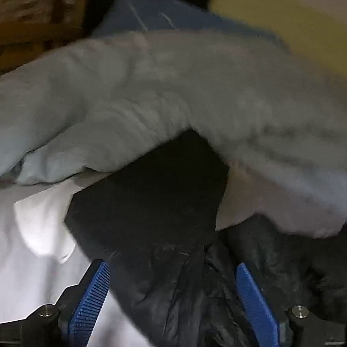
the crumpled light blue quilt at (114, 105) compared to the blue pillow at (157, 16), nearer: the crumpled light blue quilt
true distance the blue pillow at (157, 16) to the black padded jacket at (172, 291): 33.1 inches
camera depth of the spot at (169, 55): 19.5 inches
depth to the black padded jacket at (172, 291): 6.2 inches
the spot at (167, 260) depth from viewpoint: 7.4 inches
